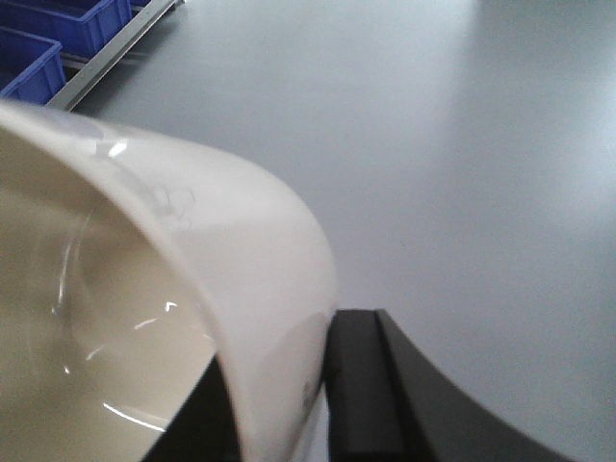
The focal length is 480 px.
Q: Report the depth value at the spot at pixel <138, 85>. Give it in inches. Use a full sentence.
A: From the viewpoint of this photo, the spot at pixel <138, 85> is 80.7 in away.
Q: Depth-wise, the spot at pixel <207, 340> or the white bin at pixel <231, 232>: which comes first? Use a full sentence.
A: In this photo, of the spot at pixel <207, 340> and the white bin at pixel <231, 232>, the one closer to the camera is the white bin at pixel <231, 232>.
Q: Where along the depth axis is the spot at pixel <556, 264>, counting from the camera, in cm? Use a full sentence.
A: The z-distance from the camera to the spot at pixel <556, 264> is 129.4 cm.
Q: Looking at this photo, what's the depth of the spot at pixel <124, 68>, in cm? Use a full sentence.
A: From the viewpoint of this photo, the spot at pixel <124, 68> is 213.7 cm away.
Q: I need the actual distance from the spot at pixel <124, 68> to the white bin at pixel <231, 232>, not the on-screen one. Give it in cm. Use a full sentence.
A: Measured in 3D, the distance from the spot at pixel <124, 68> to the white bin at pixel <231, 232> is 229.4 cm.
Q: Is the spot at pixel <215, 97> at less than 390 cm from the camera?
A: Yes
